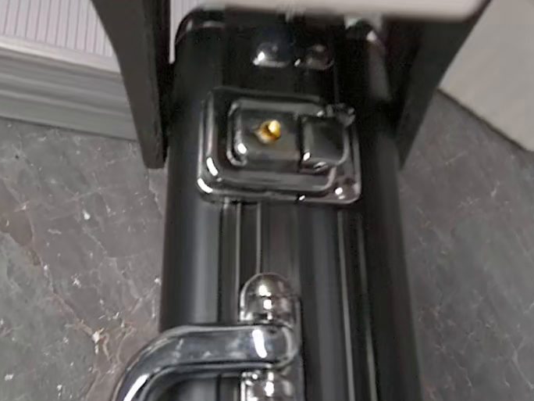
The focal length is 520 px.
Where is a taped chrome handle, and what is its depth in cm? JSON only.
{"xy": [203, 351], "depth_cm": 10.4}
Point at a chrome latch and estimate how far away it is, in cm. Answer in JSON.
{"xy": [281, 142], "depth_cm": 12.8}
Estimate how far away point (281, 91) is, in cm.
13.9
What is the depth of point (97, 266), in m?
0.318
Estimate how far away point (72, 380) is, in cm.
29.1
